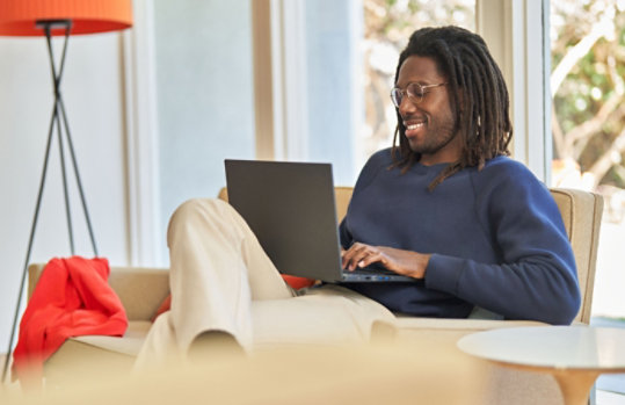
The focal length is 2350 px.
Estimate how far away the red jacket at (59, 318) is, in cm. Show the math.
Edges: (106, 259), (13, 375)
Physical size ≈ 34.9 cm
Size in the image = sqrt((106 - 13)^2 + (375 - 259)^2) = 149 px
Distance = focal length * physical size / size in the image = 2350 * 34.9 / 149 = 550.4 cm
